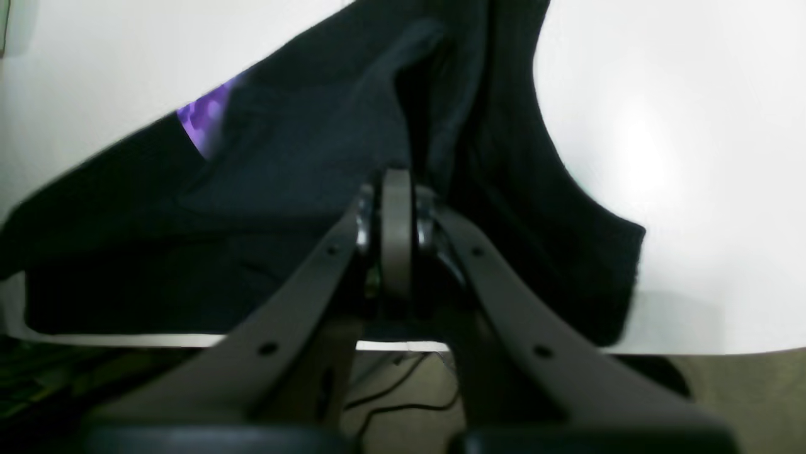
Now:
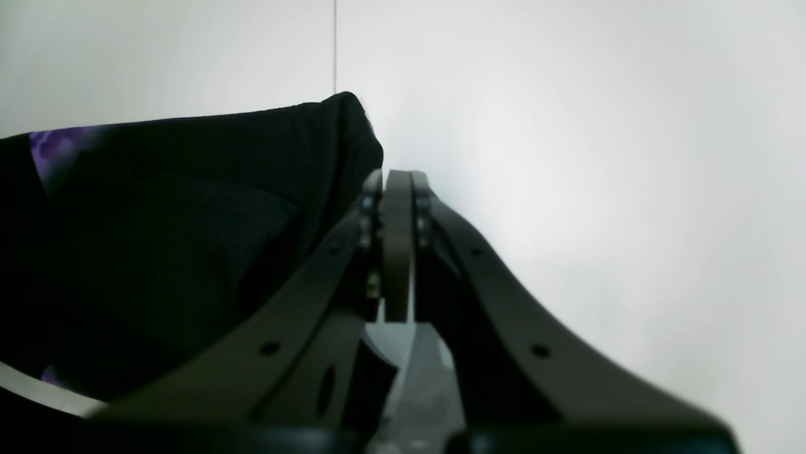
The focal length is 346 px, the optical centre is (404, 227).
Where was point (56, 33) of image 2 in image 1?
[133, 41]
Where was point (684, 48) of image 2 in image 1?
out of view
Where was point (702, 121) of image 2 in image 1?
out of view
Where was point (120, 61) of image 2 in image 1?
[178, 44]
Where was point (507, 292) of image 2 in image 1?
on the gripper
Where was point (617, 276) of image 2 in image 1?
[708, 93]
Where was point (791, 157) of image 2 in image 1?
out of view
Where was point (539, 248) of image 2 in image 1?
[595, 89]
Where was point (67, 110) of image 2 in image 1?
[154, 102]
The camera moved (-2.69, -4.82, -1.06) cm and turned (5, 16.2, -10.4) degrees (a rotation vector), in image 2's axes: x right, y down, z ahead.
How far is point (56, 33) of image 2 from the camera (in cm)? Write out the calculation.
Match in image 1: (133, 41)
Lens distortion: too large to triangulate
Depth ≈ 27.3 cm
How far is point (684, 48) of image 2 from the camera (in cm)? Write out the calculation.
Match in image 1: out of view, so can't triangulate
Depth ≈ 18.3 cm
